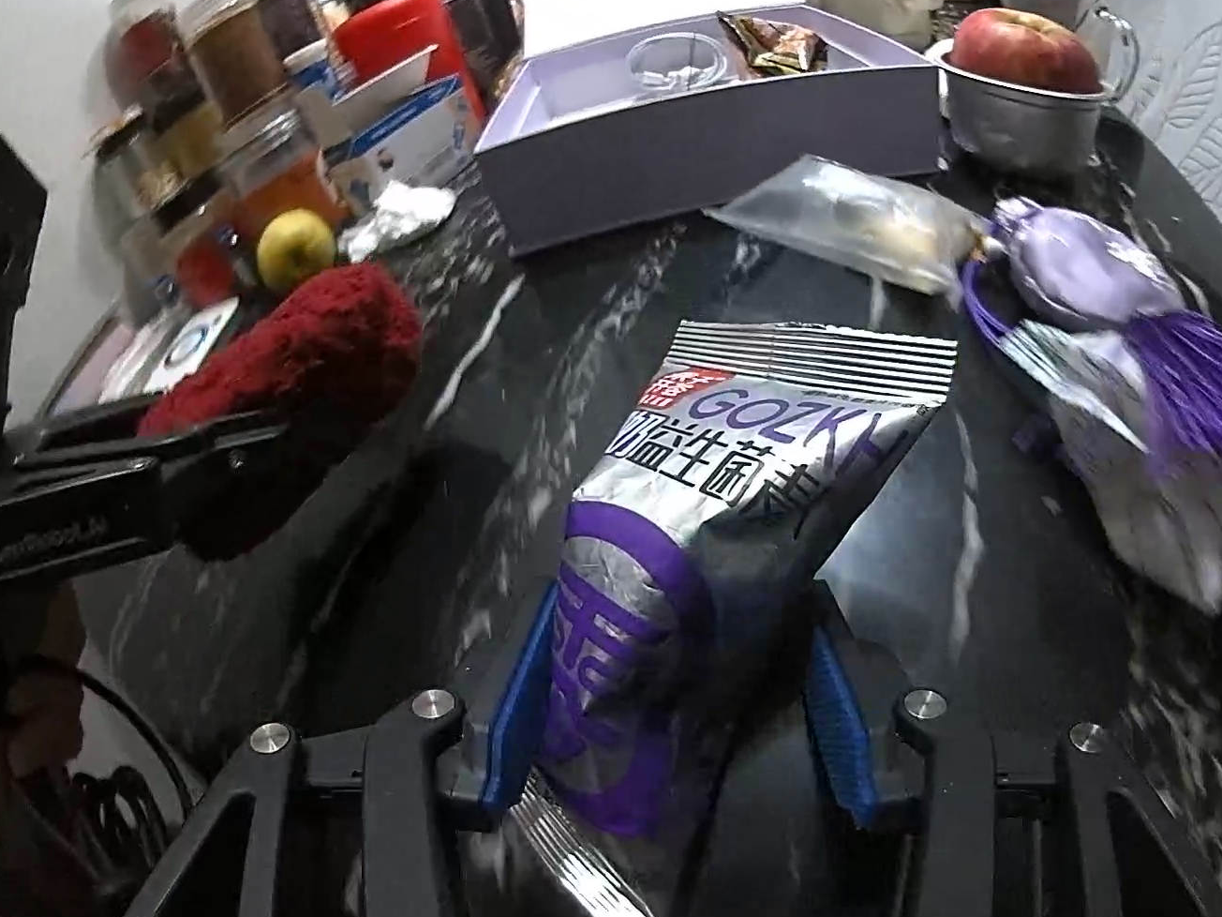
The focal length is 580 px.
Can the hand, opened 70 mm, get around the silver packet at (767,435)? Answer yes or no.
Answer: Yes
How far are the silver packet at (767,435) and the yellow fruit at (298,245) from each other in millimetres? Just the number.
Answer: 331
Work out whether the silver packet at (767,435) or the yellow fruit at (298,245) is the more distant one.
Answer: yellow fruit
